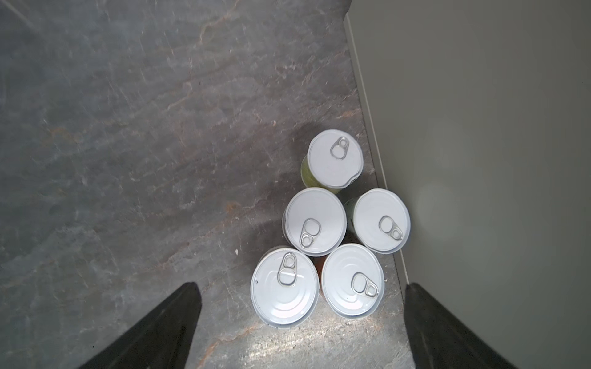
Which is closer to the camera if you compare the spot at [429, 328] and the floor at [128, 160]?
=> the spot at [429, 328]
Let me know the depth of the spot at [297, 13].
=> around 0.396 m
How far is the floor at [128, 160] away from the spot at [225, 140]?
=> around 0.133 m
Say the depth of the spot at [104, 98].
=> around 0.305 m
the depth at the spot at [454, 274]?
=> around 0.213 m
